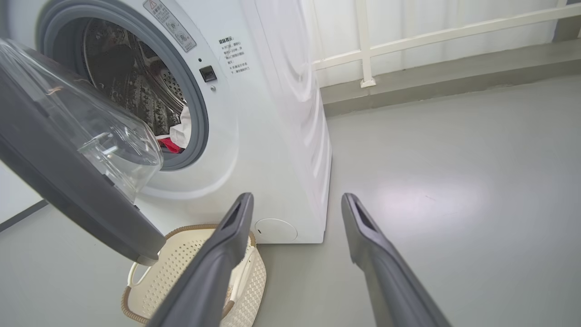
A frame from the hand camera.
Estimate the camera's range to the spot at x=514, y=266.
39.9 cm
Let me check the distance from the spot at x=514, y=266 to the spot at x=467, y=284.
9.6 cm
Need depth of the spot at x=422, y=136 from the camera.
76.2 cm
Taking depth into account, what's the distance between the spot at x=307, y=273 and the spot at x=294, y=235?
9.1 cm
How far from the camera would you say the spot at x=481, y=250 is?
43.9 cm
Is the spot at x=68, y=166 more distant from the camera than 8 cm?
yes
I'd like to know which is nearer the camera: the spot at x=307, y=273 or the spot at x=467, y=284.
the spot at x=467, y=284
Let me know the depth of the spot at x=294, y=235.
54.1 cm
